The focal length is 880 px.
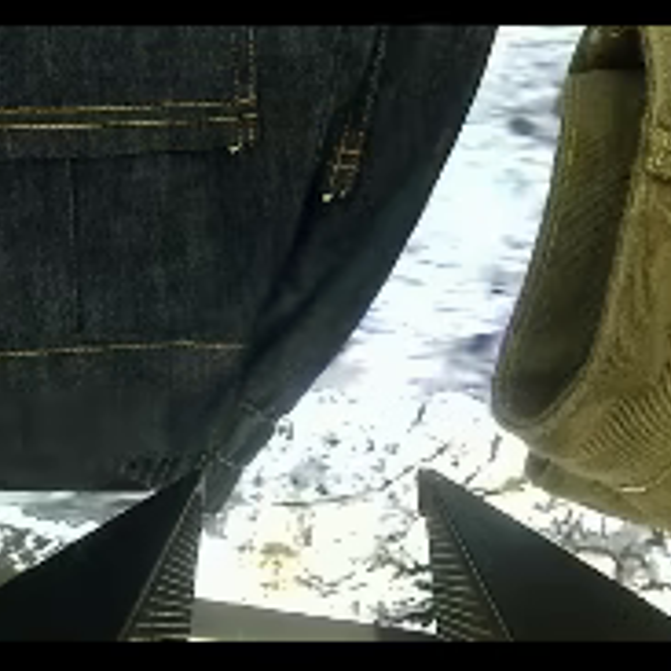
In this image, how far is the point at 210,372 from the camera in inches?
12.45

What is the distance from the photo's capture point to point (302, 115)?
0.970ft

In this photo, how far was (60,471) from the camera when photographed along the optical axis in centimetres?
32.9

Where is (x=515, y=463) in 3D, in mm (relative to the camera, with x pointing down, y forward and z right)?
(46, 317, 64)

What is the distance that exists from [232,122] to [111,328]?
0.084 meters

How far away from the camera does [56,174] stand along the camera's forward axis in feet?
0.993

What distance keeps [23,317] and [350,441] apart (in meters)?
0.127

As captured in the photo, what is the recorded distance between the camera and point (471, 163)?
0.312 m

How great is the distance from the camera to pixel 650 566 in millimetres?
315

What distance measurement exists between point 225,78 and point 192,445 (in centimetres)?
13.2

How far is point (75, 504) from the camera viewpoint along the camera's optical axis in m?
0.336

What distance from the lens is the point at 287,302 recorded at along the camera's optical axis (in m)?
0.306

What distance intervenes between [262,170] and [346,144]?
0.097 feet

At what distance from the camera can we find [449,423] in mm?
319

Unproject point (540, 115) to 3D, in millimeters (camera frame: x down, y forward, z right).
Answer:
(-75, 303, 70)

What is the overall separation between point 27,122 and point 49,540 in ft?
0.526

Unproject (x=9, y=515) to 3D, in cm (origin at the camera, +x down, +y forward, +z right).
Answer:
(7.1, 34.1, -12.9)

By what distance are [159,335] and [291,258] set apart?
5.5 cm
